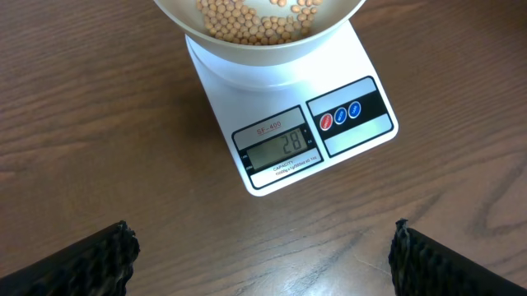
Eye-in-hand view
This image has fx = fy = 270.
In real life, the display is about 5.2 centimetres long.
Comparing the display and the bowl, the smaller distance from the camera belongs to the bowl.
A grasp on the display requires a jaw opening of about 1.9 centimetres.
